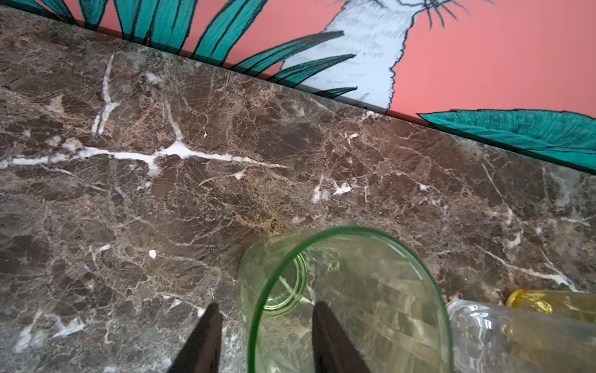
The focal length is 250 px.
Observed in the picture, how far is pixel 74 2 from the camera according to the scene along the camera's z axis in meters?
0.190

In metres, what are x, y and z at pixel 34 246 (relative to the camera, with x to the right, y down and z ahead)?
(-0.201, 0.043, 0.173)

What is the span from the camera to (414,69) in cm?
24.8

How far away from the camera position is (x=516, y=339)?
8.91 inches

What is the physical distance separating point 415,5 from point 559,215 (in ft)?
1.075

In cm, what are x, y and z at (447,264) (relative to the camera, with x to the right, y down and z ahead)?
(15.4, 7.5, 29.7)

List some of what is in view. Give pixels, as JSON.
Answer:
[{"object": "green glass", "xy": [381, 304]}]

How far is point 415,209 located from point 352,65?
155mm

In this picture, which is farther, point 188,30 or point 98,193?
point 188,30

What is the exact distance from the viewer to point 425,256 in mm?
289

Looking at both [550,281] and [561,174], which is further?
[561,174]

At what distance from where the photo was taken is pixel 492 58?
23.1cm

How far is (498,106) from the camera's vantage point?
295mm

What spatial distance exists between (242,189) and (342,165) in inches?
4.18

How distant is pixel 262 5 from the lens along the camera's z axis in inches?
7.41

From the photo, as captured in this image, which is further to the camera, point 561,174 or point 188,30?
point 561,174

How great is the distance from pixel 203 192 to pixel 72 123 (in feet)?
0.399

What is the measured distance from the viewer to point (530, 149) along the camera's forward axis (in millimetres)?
371
